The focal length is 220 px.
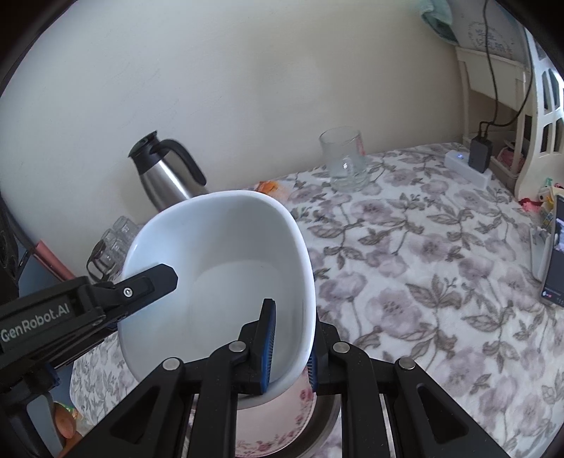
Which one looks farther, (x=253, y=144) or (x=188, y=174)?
(x=253, y=144)

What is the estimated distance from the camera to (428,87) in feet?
1.119

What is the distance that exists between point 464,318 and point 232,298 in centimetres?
27.3

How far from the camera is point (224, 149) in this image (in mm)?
506

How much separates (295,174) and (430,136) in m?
0.404

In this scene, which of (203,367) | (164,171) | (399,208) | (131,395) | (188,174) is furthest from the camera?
(188,174)

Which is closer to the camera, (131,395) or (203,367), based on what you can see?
(131,395)

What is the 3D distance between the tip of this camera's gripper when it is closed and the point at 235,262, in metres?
0.049

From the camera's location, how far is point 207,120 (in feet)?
1.452

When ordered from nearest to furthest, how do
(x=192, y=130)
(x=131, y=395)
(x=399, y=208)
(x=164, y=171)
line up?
(x=131, y=395)
(x=399, y=208)
(x=164, y=171)
(x=192, y=130)

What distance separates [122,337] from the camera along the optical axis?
92 millimetres

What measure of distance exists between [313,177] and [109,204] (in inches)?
29.27

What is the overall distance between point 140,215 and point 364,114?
30.85 inches

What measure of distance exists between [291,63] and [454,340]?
1.888 ft

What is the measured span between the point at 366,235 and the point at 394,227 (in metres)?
0.052

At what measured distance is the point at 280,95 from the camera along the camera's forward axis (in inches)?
16.03

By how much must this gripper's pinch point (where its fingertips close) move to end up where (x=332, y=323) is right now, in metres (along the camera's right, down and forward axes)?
(0.060, 0.061, 0.137)

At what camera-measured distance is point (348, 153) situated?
342mm

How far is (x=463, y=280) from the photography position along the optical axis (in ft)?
0.727

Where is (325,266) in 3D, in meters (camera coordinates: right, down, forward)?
(0.060, 0.028, 0.327)

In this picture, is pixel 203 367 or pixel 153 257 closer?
pixel 203 367

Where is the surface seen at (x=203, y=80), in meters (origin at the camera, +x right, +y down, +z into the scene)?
(-0.192, -0.392, 0.363)

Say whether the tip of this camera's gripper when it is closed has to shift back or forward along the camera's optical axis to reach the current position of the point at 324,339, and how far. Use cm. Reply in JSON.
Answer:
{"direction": "back", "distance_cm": 4.7}

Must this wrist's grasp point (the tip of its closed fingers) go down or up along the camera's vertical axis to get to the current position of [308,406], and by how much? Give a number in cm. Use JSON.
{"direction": "down", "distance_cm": 11.8}

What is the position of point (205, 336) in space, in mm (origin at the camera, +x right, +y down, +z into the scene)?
(-55, 61, 132)

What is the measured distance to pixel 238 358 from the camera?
0.070 metres

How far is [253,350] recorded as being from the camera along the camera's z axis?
0.075m
